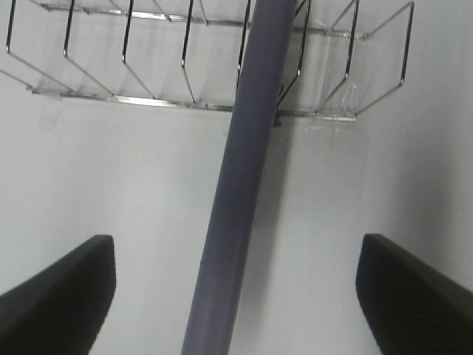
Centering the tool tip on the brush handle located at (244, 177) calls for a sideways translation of 0.7cm right.
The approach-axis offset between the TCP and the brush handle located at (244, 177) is 12.0cm.
